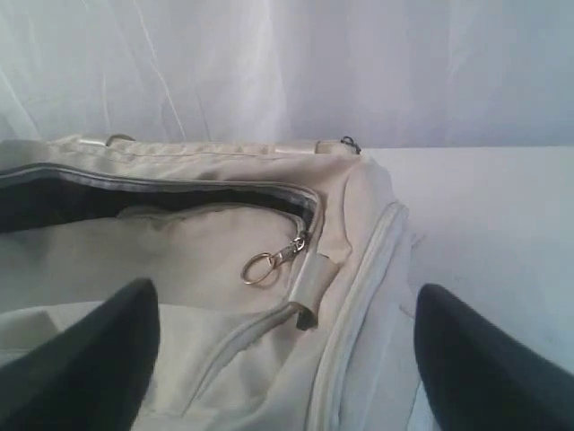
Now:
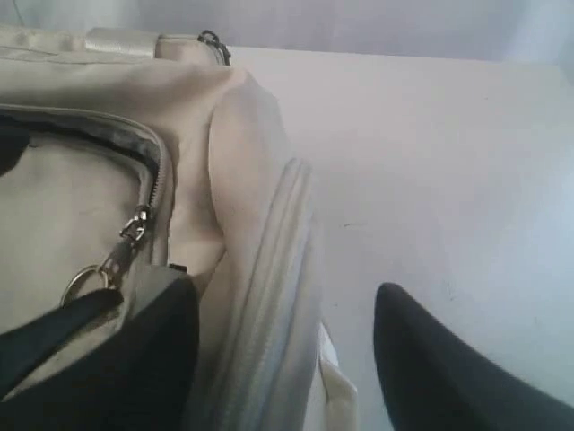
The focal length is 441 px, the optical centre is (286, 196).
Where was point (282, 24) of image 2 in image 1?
[405, 129]
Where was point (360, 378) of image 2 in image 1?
hidden
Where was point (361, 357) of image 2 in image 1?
hidden
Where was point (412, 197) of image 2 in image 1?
[516, 258]
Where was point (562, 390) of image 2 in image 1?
out of view
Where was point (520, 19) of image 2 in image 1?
out of view
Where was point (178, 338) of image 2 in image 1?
on the gripper
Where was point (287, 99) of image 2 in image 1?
[408, 183]
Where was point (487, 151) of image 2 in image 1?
out of view
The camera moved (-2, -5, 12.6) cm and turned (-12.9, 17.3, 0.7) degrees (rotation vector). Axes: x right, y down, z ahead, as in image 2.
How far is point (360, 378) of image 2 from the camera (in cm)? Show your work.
Match in image 1: hidden, so can't triangulate
Estimated depth ≈ 28.6 cm
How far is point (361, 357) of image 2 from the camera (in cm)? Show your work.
Match in image 1: hidden, so can't triangulate
Estimated depth ≈ 29.5 cm
